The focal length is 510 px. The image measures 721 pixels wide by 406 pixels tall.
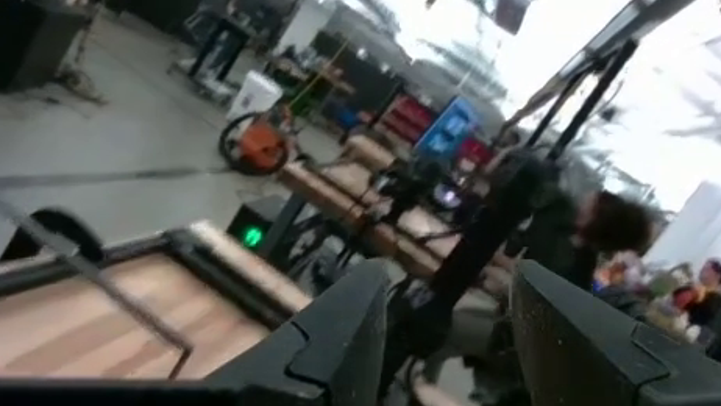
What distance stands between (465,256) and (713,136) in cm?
483.3

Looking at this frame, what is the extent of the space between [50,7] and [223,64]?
2.443m

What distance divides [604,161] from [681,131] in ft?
2.406

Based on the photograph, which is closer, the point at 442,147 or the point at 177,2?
the point at 442,147

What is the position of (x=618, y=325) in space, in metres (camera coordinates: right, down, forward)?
(0.038, 0.018, 0.070)

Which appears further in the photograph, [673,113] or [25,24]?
[673,113]

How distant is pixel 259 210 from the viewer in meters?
2.420

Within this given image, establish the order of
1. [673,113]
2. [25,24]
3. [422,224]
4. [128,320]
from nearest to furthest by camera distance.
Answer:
[128,320], [422,224], [25,24], [673,113]

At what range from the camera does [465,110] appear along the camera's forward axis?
3.296m

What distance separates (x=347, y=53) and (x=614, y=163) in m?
2.919

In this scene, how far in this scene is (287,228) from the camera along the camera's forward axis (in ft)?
7.089

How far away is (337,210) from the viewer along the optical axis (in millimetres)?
1818

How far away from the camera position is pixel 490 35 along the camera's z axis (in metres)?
5.084

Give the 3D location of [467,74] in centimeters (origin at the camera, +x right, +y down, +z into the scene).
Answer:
(112.3, -134.7, 517.6)

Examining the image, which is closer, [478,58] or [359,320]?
[359,320]

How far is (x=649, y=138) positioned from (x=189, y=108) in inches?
179.85

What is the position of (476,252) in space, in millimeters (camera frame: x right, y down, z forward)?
(158, 66, 672)

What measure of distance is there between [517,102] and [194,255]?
15.787 ft

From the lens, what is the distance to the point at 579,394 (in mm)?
71

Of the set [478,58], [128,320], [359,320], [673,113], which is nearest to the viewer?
[359,320]

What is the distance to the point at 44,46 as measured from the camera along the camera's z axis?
10.774 ft

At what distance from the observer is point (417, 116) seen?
176.83 inches

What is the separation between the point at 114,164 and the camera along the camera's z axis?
3174mm
